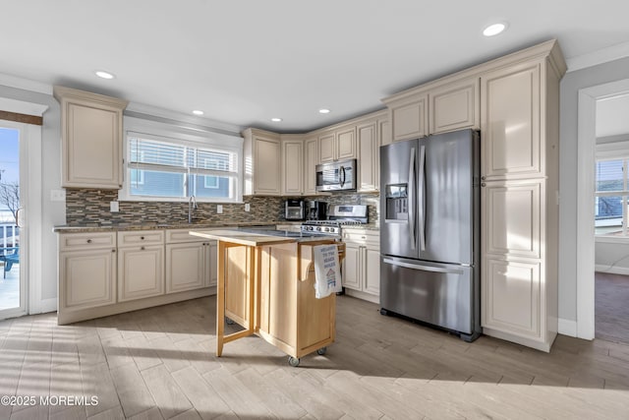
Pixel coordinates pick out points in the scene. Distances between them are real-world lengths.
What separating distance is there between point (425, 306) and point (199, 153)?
3581 mm

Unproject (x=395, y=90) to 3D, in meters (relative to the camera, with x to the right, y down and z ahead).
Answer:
(0.89, -1.31, 3.30)

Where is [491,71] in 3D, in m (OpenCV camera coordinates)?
(1.51, -1.18, 2.58)

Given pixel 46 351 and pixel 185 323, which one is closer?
pixel 46 351

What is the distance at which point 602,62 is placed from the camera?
2523 millimetres

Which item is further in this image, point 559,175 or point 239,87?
point 239,87

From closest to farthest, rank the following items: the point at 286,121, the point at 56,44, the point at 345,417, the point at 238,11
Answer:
1. the point at 345,417
2. the point at 238,11
3. the point at 56,44
4. the point at 286,121

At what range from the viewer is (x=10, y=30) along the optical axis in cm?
223

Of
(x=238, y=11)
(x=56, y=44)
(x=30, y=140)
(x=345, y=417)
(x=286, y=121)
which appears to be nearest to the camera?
(x=345, y=417)

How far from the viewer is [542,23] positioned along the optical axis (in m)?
2.12

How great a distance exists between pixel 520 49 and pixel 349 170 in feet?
7.28

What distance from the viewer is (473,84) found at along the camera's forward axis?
8.82 feet

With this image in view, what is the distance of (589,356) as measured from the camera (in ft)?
7.51

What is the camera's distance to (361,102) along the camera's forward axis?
375cm

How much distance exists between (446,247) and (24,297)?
4.25 metres

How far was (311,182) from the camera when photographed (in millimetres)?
4812

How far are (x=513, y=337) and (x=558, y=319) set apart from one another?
59 cm

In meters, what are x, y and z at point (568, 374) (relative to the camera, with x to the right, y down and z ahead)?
(1.72, 1.11, 2.04)

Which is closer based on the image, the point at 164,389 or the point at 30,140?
the point at 164,389

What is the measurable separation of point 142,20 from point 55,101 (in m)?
1.96

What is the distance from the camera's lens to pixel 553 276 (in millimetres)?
2582

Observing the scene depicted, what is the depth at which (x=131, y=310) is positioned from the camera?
3340mm

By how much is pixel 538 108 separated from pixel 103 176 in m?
4.20
